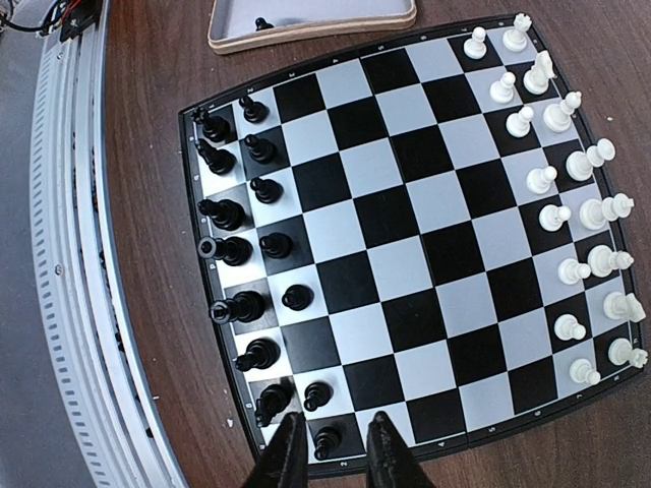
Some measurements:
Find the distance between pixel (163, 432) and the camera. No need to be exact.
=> 232 mm
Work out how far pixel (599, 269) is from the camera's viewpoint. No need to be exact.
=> 166 mm
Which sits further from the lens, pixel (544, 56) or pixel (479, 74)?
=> pixel (479, 74)
